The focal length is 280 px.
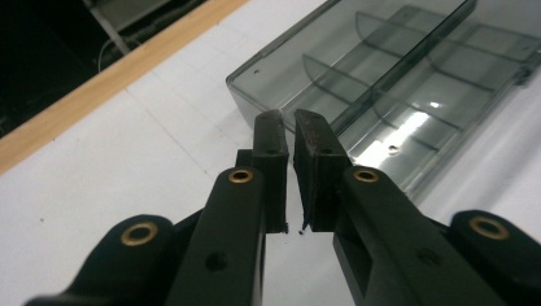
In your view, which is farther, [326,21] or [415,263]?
[326,21]

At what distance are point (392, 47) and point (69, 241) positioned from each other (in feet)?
0.890

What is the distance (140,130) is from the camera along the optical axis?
0.239 metres

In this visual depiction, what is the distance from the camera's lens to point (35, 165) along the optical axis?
0.808ft

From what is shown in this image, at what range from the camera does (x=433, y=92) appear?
0.185 m

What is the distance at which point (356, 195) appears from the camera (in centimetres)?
7.0

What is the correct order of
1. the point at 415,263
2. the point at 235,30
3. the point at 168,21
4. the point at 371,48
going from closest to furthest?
the point at 415,263, the point at 371,48, the point at 235,30, the point at 168,21

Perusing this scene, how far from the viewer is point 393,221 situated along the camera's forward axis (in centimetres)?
6.2

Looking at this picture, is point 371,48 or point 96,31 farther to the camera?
point 96,31

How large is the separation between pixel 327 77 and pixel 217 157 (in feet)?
0.337

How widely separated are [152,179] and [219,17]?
241 millimetres

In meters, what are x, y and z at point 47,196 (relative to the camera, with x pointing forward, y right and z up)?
(0.221, -0.175, -0.034)

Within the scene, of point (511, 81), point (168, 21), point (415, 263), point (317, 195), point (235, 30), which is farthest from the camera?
point (168, 21)

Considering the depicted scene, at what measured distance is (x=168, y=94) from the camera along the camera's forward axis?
258 mm

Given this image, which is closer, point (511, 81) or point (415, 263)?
point (415, 263)

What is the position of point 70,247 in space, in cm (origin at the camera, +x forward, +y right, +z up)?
(18.8, -13.4, -6.3)

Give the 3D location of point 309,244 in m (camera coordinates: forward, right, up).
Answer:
(0.151, 0.021, -0.049)

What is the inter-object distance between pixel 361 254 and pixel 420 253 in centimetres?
2.2

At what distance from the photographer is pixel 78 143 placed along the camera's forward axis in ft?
0.818

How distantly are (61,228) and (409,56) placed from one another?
0.269 metres

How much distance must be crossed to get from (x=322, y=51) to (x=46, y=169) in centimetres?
24.9

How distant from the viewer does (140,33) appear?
177.8 cm

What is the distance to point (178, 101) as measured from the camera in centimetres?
24.8
